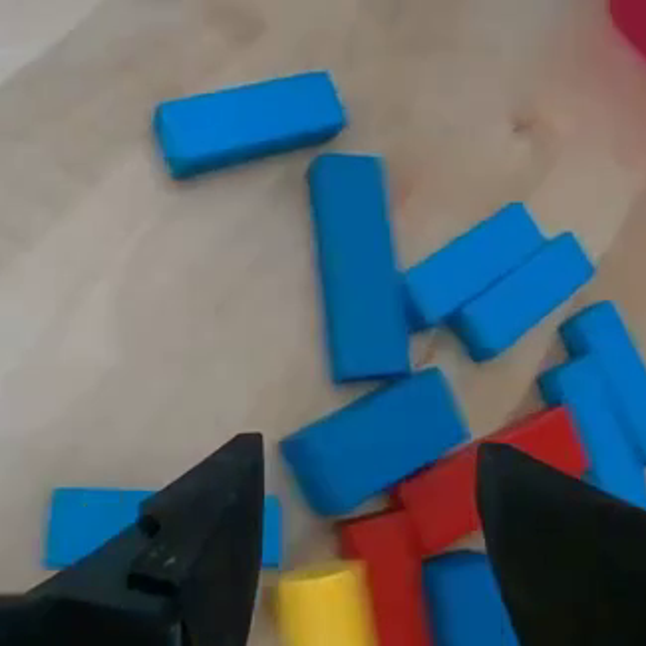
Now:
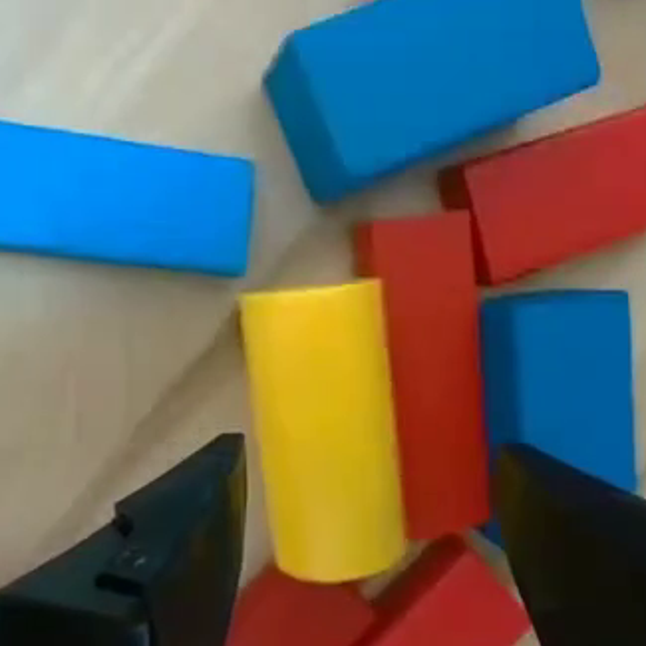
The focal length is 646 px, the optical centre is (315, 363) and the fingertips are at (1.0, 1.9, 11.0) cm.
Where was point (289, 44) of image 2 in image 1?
[303, 434]
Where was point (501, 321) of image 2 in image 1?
[434, 579]
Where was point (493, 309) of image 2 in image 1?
[429, 570]
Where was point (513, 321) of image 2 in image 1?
[440, 578]
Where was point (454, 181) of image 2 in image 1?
[393, 493]
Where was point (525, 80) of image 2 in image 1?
[428, 441]
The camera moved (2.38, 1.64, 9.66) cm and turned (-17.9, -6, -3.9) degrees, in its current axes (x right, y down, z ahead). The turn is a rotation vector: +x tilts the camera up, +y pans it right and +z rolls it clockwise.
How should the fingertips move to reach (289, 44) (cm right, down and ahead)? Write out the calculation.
In image 1: (303, 434)
Lens distortion: small
Corrected for the turn = (303, 434) rotated by (17.9, 6, 3.9) degrees = (374, 231)
Disparity in y = 231 − 44 = 187 px
Pixels from centre = 231 − 363 = -132 px
Depth = (focal length × move down − pixels from centre × move ahead) ÷ disparity = (646 × 1.64 − (-132) × 9.66) ÷ 187 = (1059.44 − (-1275.12)) ÷ 187 = 2334.56 ÷ 187 = 12.5 cm
Right of the camera = (x − centre x) × depth ÷ focal length = (289 − 315) × 12.5 ÷ 646 = -0.5 cm
Down from the camera = (y − centre y) × depth ÷ focal length = (44 − 363) × 12.5 ÷ 646 = -6.2 cm
From the fingertips = (right, down, depth) − fingertips = (-0.5, -6.2, 12.5) − (1.0, 1.9, 11.0) = (-1.5, -8.1, 1.5) cm
Between the fingers? no
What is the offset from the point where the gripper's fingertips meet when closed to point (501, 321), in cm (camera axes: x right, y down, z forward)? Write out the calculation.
In image 1: (434, 579)
Lens distortion: small
Corrected for the turn = (434, 579) rotated by (17.9, 6, 3.9) degrees = (490, 382)
Disparity in y = 382 − 321 = 61 px
Pixels from centre = 382 − 363 = 19 px
Depth = (focal length × move down − pixels from centre × move ahead) ÷ disparity = (646 × 1.64 − 19 × 9.66) ÷ 61 = (1059.44 − 183.54) ÷ 61 = 875.9 ÷ 61 = 14.4 cm
Right of the camera = (x − centre x) × depth ÷ focal length = (501 − 315) × 14.4 ÷ 646 = 4.1 cm
Down from the camera = (y − centre y) × depth ÷ focal length = (321 − 363) × 14.4 ÷ 646 = -0.9 cm
From the fingertips = (right, down, depth) − fingertips = (4.1, -0.9, 14.4) − (1.0, 1.9, 11.0) = (3.1, -2.8, 3.4) cm
Between the fingers? no
